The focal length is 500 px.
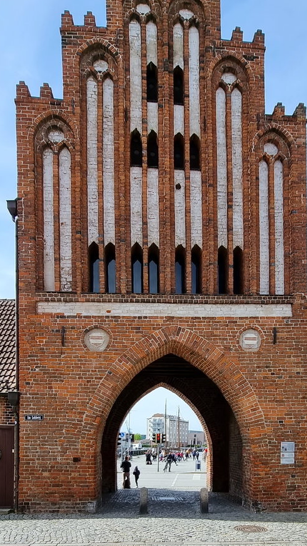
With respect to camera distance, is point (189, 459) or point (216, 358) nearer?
point (216, 358)

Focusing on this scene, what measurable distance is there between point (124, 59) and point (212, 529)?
35.4 ft

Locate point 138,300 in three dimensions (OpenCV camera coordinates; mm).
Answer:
(-348, 629, 11789)

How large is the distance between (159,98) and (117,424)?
10.1 m

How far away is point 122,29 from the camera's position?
1228cm

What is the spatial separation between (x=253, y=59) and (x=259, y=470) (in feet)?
32.9

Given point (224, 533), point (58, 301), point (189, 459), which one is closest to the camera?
point (224, 533)

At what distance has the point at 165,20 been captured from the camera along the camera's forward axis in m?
12.4

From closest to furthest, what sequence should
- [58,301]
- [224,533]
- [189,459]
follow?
[224,533] < [58,301] < [189,459]

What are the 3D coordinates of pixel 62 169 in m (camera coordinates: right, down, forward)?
(-2.18, -2.50, 12.09)

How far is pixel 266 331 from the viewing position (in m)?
11.9

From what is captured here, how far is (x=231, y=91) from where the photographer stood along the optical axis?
41.3 ft

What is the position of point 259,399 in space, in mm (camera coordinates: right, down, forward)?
(2460, 2938, 11675)

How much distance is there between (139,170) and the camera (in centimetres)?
1234

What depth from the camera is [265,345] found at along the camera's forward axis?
11890 mm

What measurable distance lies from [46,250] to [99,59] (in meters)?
4.90

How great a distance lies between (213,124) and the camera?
1247cm

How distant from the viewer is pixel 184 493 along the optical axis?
1590 centimetres

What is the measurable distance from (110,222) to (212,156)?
9.90 ft

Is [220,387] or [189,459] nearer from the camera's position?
[220,387]

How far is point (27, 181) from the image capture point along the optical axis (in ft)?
38.7

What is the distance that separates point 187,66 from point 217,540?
1059 cm
